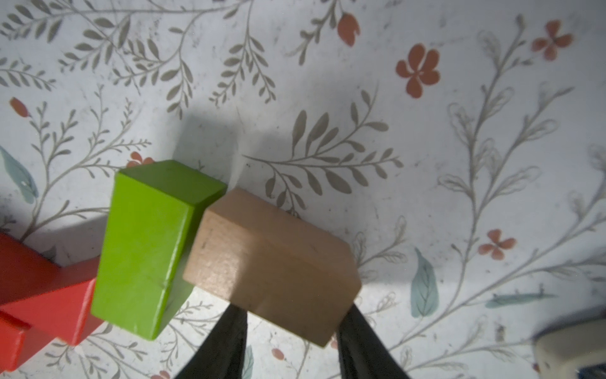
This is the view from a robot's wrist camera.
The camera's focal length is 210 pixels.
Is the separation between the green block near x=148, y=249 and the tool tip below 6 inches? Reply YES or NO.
YES.
